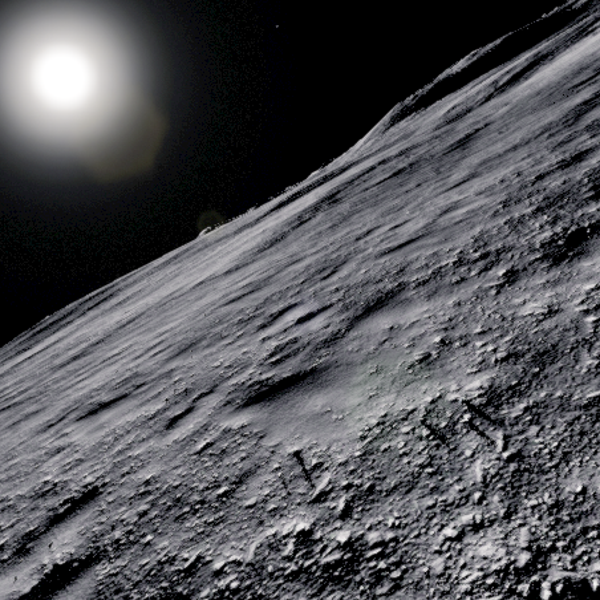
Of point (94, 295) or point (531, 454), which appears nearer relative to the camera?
point (531, 454)

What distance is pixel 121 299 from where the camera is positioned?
134ft

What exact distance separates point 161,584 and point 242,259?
15.3 meters

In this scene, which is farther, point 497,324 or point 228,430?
point 228,430

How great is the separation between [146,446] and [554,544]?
3.90m

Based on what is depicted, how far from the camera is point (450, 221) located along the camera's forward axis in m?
7.71

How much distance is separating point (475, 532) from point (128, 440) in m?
4.19

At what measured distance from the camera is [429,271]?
19.0ft

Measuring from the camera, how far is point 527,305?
3895mm

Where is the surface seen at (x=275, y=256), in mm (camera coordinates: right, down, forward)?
(-856, -1444, 13814)

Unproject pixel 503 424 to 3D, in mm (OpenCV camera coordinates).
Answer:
(1180, 717, 2747)

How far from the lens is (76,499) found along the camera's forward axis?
169 inches

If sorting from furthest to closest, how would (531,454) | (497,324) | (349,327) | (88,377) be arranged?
(88,377)
(349,327)
(497,324)
(531,454)

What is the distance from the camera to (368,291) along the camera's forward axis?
242 inches

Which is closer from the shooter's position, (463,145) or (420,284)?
(420,284)

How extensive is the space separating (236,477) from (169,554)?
69 centimetres

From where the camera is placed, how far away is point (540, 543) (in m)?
2.04

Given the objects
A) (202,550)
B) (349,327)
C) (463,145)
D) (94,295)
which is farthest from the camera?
(94,295)

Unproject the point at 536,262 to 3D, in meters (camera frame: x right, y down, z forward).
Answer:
(2.38, -0.41, 4.62)

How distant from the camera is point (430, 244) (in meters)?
6.90

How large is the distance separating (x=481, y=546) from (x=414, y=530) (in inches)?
12.7

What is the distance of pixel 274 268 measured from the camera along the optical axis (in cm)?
1161

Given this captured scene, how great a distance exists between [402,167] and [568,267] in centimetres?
1554
